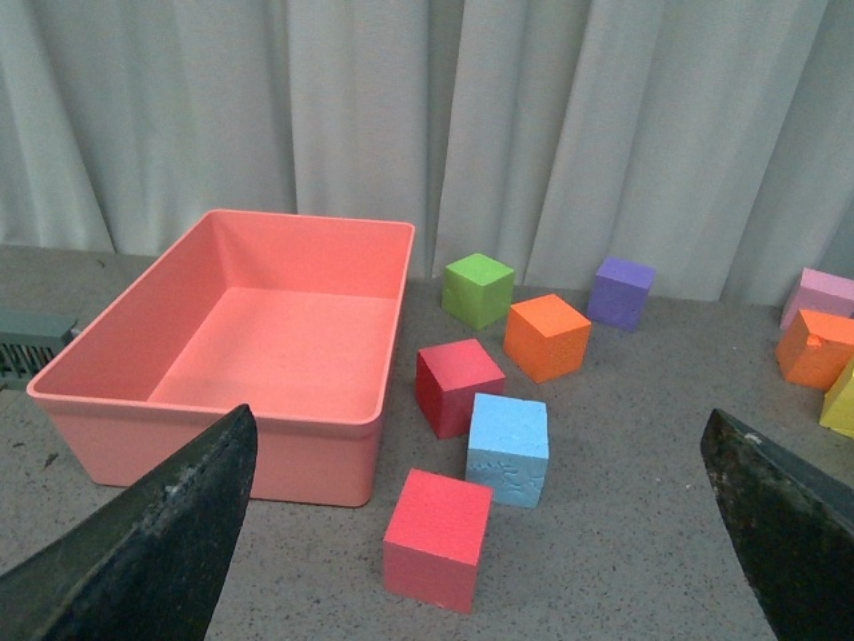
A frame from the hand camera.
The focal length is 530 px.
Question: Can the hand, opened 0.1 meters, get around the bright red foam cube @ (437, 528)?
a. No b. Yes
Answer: b

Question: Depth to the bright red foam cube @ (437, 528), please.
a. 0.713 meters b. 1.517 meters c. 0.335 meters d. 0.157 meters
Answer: c

